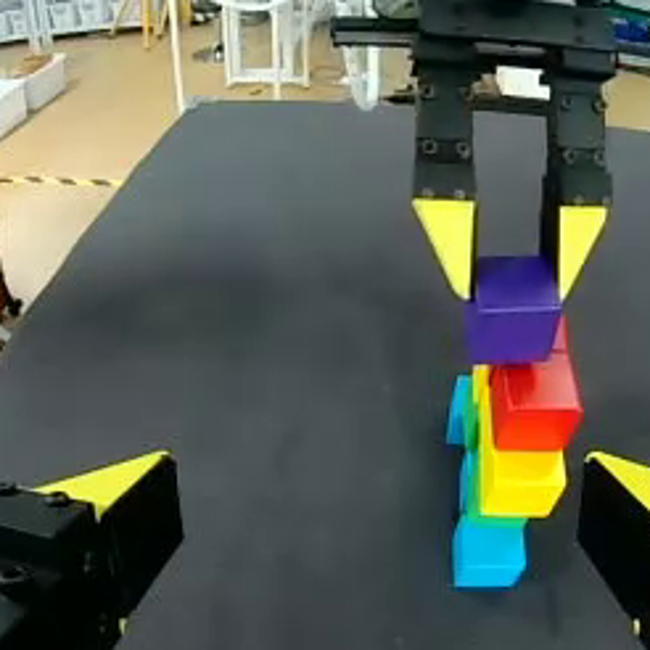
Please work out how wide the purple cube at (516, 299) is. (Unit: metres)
roughly 0.03 m
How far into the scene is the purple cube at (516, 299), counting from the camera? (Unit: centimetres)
Maybe 19 cm.
